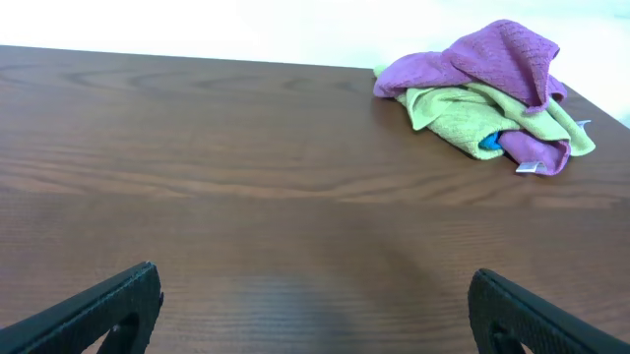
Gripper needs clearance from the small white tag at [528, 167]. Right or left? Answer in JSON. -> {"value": "left"}
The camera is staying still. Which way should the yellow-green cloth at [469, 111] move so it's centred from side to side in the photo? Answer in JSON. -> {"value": "left"}
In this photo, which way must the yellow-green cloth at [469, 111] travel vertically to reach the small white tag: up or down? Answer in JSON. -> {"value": "down"}
